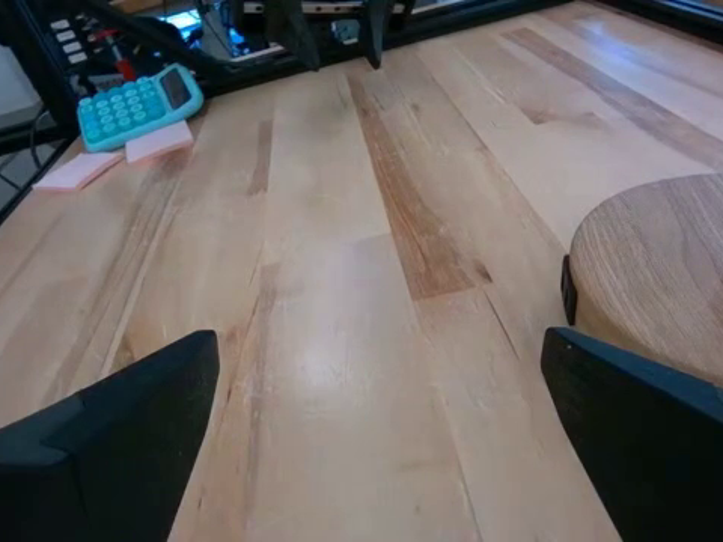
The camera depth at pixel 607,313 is 0.201 metres.
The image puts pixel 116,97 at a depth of 0.645 metres.
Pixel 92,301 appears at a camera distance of 0.356 metres.
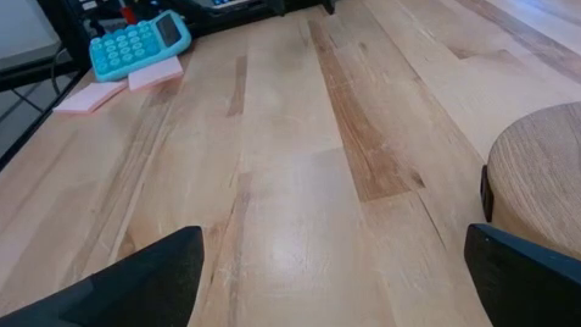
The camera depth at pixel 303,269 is 0.247 metres.
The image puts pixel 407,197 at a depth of 0.273 metres.
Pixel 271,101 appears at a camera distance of 0.446 metres.
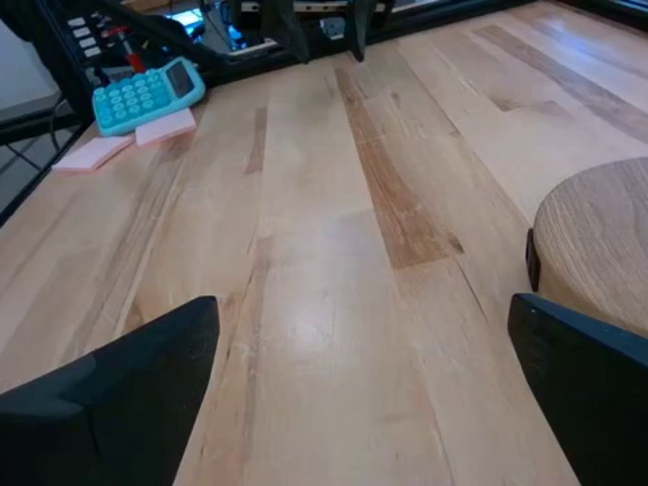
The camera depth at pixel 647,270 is 0.188 metres.
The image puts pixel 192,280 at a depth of 0.328 metres.
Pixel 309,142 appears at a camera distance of 0.461 metres.
